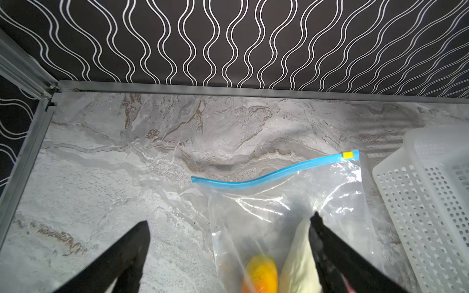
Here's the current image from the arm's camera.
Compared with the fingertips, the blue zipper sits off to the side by three centimetres left.
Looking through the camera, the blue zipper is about twenty-eight centimetres away.
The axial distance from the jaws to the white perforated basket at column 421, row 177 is thirteen centimetres.
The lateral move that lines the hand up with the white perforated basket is twenty-nine centimetres right.
